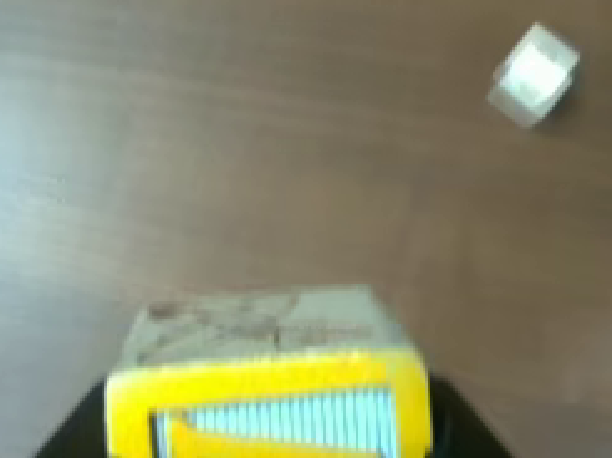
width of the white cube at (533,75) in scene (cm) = 3.4
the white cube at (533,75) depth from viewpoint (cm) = 42.8
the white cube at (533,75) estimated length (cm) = 4.9
